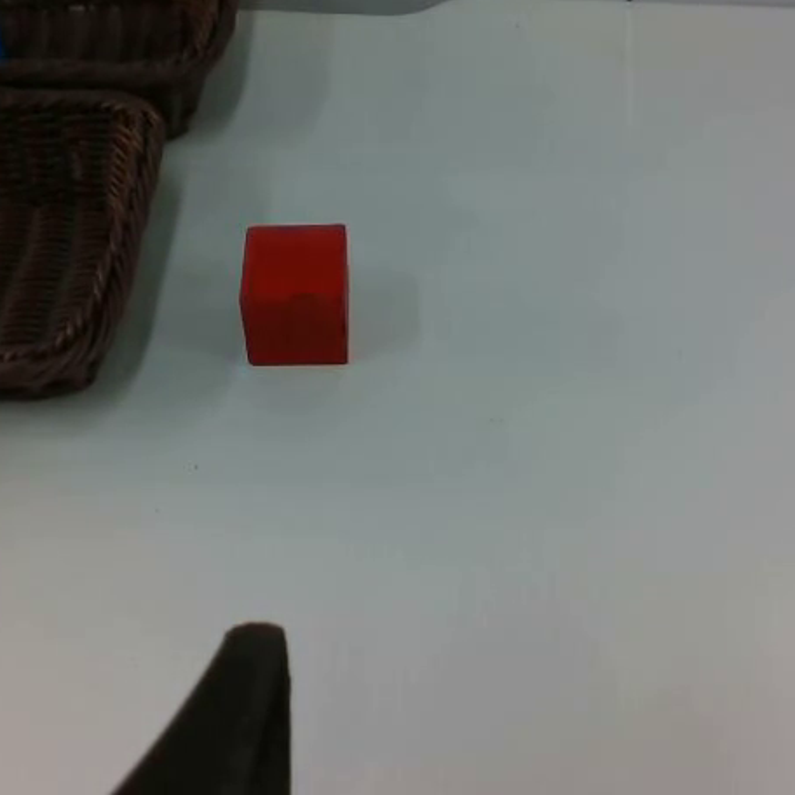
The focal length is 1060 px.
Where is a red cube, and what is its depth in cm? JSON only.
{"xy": [293, 295], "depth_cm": 48.2}
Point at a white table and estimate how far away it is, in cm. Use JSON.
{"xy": [597, 482], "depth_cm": 46.8}
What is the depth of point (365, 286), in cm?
55.4
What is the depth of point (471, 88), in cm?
66.2
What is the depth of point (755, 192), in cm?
58.9
